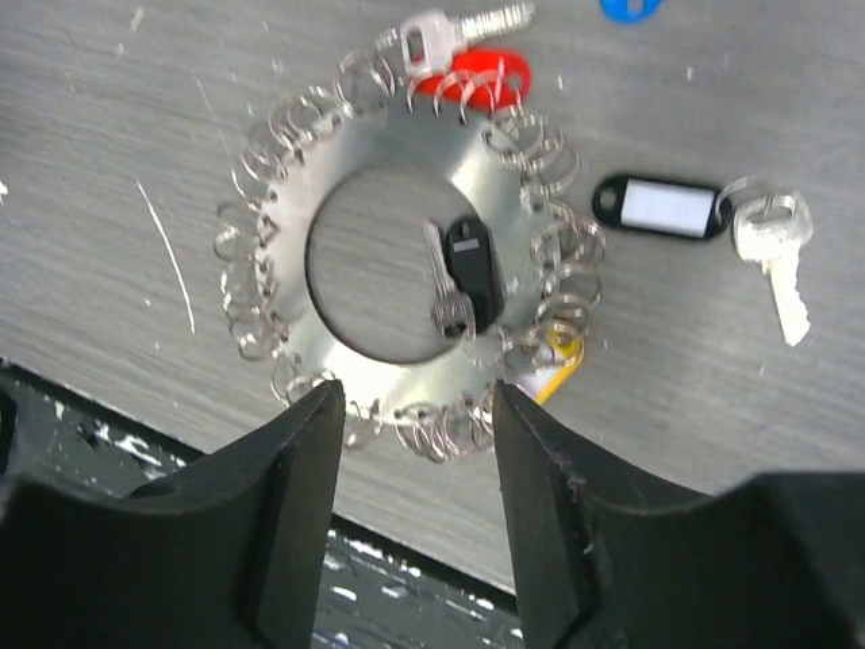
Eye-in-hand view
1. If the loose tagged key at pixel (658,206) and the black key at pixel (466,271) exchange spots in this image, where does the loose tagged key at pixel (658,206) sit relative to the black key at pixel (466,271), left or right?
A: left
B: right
A
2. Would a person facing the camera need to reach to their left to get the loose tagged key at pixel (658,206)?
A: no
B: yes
B
